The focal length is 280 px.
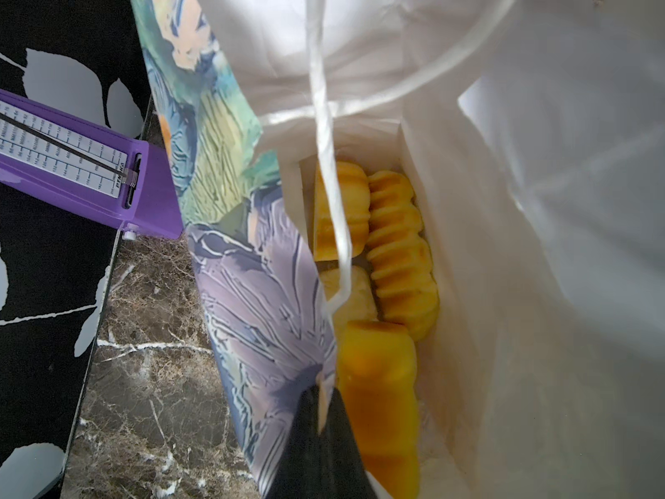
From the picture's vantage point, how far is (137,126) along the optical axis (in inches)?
15.73

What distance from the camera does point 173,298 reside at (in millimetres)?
319

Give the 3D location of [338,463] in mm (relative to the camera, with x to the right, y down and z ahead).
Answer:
(1, 46, 66)

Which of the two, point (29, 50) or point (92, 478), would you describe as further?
point (92, 478)

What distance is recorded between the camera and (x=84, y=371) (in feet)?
1.218

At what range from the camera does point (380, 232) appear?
0.744 ft

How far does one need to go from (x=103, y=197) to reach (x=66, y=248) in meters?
0.144

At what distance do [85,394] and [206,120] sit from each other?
15.78 inches

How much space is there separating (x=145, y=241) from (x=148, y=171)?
0.098 m

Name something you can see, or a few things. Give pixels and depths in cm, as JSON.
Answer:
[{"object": "purple box", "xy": [50, 150], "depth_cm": 20.8}]

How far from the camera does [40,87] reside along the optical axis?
0.277 m

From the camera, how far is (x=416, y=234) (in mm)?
223

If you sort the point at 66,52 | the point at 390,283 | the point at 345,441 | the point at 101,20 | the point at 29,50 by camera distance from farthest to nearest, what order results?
the point at 101,20 → the point at 66,52 → the point at 29,50 → the point at 390,283 → the point at 345,441

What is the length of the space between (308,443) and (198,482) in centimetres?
31.9

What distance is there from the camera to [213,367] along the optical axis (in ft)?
0.995

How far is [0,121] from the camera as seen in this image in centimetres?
17.8

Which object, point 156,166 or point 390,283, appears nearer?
point 390,283

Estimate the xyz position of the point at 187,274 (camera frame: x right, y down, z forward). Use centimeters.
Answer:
(-17.2, 2.7, 32.0)
